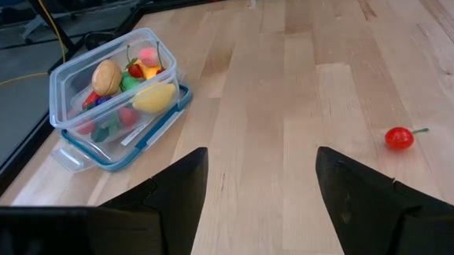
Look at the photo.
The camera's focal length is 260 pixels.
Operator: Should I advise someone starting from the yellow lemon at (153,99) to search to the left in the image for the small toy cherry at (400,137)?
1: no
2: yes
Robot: 1: no
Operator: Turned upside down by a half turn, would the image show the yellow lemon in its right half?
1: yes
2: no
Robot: 1: yes
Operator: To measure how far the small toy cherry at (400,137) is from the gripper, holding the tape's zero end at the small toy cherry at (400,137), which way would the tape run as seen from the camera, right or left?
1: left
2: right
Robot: 1: left
